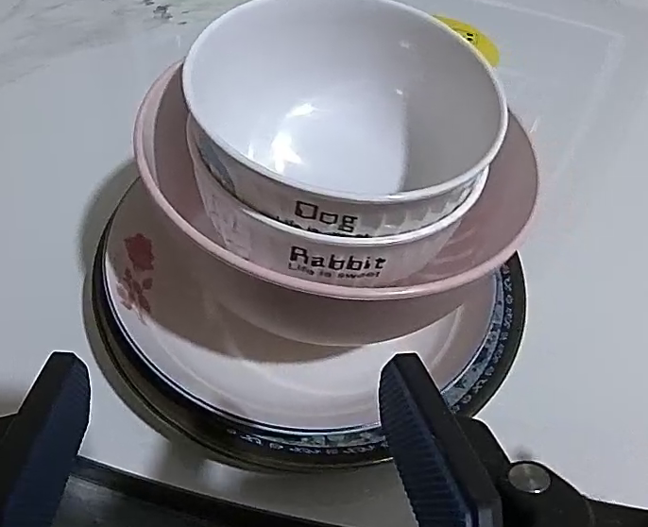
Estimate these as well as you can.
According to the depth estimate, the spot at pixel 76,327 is 25 cm from the camera.
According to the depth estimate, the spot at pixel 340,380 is 23 cm from the camera.
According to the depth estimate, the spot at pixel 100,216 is 30 cm from the camera.
